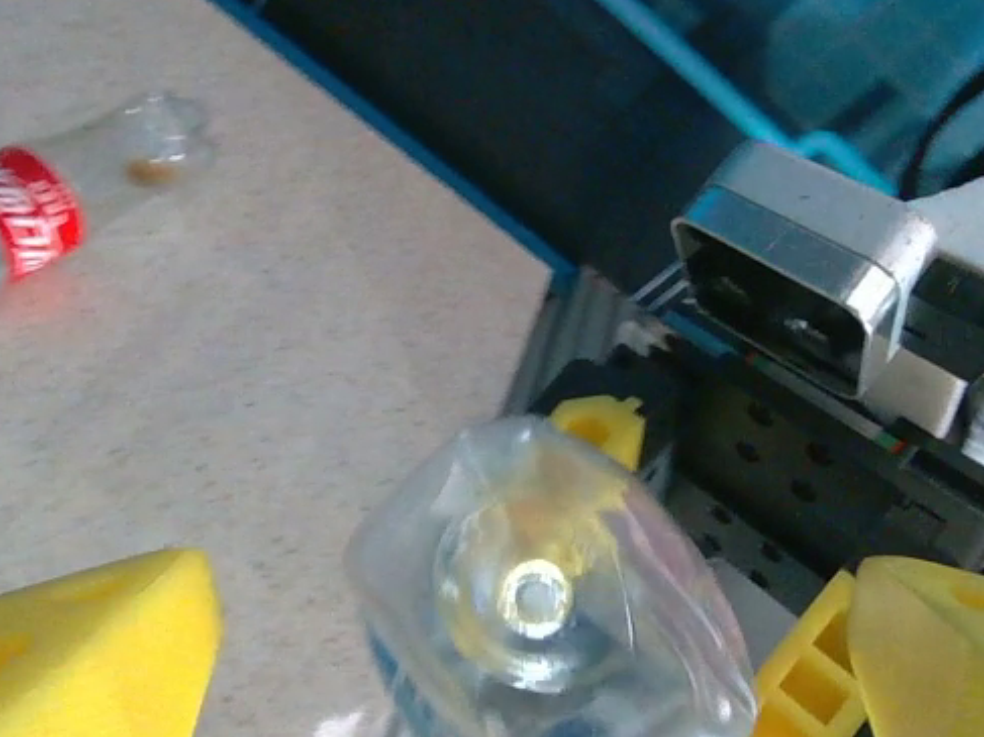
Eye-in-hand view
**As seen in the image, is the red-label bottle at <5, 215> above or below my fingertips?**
above

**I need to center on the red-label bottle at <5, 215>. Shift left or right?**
left

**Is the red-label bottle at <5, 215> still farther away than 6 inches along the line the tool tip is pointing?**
yes

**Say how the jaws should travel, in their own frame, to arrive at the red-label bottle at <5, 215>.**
left 9.9 inches / down 2.2 inches / forward 11.0 inches

